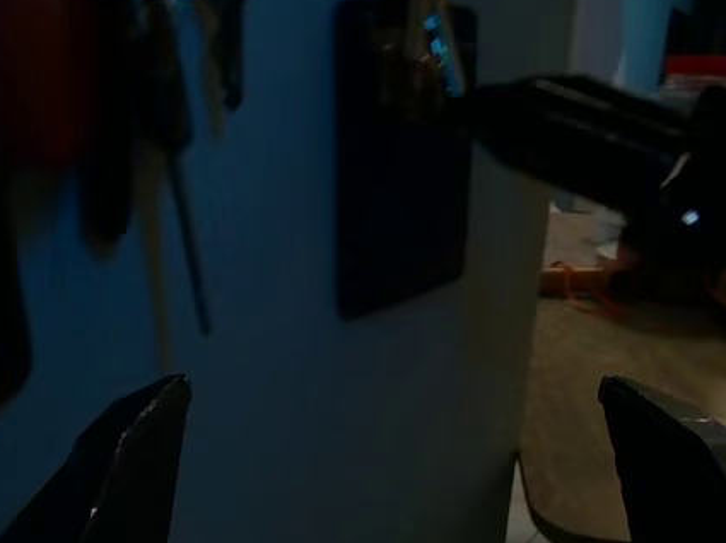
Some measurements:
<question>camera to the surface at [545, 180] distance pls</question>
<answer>About 0.232m.</answer>
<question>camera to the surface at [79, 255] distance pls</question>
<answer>About 0.153m.</answer>
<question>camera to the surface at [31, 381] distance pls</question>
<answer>About 0.148m.</answer>
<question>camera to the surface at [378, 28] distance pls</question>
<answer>About 0.227m.</answer>
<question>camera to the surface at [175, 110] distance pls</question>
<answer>About 0.141m.</answer>
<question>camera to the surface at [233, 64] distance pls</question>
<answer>About 0.171m.</answer>
